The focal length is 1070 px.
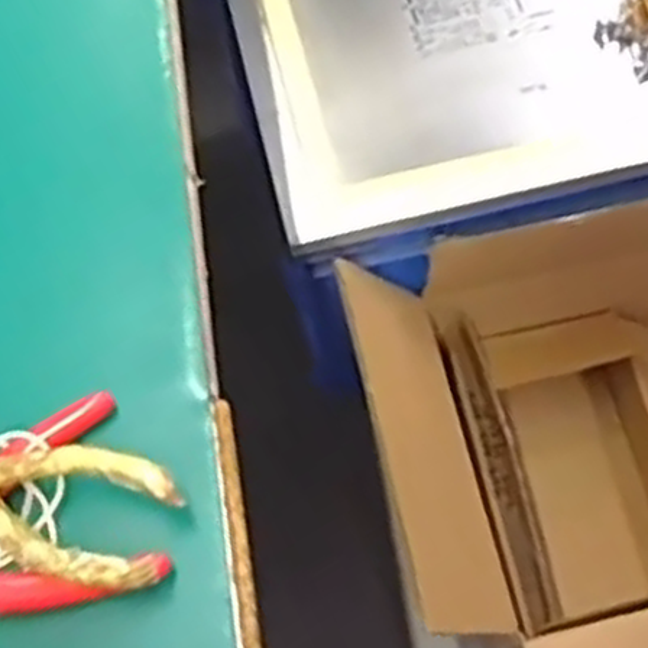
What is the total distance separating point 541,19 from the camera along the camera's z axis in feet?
3.198

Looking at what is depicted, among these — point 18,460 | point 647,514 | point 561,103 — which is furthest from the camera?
point 647,514

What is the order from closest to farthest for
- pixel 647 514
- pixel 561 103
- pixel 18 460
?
pixel 18 460 < pixel 561 103 < pixel 647 514

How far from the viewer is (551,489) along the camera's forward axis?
3.707 feet

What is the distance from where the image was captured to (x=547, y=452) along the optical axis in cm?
113.9

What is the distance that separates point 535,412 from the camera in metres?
1.147

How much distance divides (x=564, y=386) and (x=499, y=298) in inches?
4.90

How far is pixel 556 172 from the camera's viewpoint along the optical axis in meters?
0.926

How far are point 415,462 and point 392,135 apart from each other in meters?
0.324

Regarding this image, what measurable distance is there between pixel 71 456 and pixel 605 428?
0.847 metres

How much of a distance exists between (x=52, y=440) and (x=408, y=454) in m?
0.467

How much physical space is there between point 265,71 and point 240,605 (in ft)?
2.049

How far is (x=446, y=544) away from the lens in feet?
2.823

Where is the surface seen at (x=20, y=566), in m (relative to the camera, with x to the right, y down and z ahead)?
(-0.108, 0.087, 0.402)

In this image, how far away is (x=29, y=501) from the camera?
1.398 feet

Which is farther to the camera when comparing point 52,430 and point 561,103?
point 561,103

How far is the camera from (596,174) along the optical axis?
92.3 cm

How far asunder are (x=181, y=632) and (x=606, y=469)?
2.684 feet

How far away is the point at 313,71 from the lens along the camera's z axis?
103.0 cm

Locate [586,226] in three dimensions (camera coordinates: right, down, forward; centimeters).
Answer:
(27.9, -10.4, 111.7)

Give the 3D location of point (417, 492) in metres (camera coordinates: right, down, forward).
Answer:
(0.074, 0.130, 0.846)

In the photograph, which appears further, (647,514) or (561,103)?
(647,514)
